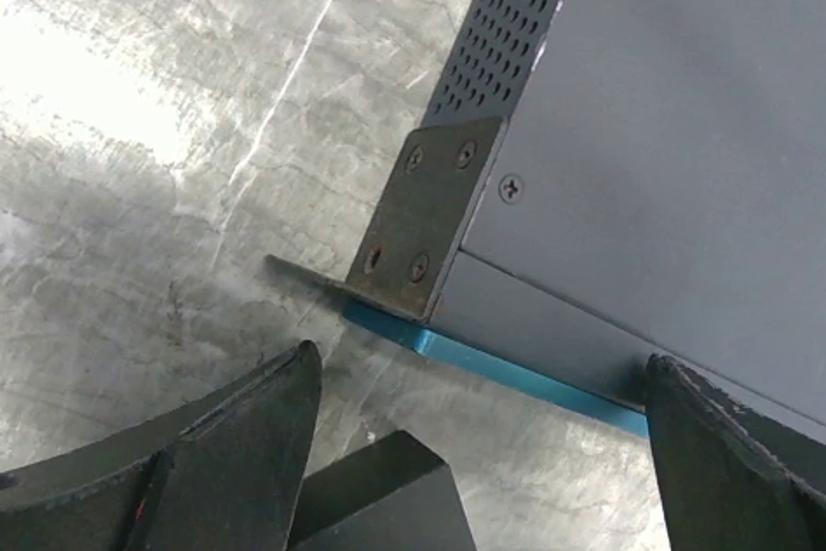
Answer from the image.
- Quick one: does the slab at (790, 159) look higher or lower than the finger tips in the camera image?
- higher
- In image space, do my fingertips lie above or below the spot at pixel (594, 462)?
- above
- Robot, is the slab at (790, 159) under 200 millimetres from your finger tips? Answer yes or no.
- yes
